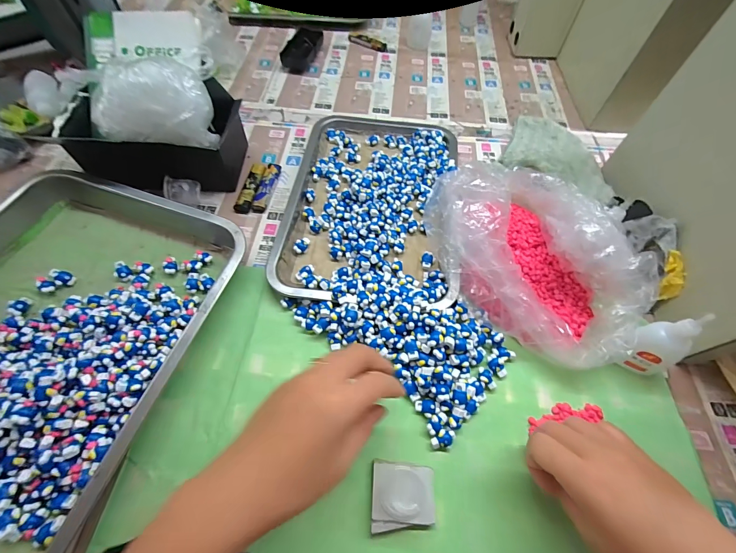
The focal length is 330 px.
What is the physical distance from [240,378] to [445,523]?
21.7 centimetres

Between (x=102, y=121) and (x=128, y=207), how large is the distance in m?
0.092

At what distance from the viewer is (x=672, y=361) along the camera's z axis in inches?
11.81

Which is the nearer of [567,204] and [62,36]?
[567,204]

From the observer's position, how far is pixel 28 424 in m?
0.256

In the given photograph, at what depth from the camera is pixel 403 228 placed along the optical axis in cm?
40.6

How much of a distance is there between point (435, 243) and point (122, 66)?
0.369 m

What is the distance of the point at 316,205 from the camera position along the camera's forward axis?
0.428 metres

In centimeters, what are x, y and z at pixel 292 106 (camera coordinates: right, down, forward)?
(-12.5, -28.0, 54.5)

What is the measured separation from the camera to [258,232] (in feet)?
1.342

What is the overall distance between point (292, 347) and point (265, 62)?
547 mm

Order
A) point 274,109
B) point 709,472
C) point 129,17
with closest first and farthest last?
point 709,472 → point 129,17 → point 274,109

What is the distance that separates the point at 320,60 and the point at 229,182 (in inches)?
13.73

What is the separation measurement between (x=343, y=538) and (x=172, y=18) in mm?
583

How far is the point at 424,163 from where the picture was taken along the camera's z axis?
1.488ft

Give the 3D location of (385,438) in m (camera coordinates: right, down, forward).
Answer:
(0.015, 0.143, 0.291)

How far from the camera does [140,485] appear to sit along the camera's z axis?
275mm

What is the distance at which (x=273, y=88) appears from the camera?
1.863 ft

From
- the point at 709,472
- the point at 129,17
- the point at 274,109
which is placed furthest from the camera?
the point at 274,109

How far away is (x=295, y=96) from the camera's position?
0.560 meters

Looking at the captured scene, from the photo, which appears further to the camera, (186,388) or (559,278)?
(559,278)

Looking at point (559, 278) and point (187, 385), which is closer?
point (187, 385)

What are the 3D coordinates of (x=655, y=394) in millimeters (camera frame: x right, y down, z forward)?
(271, 111, 312)
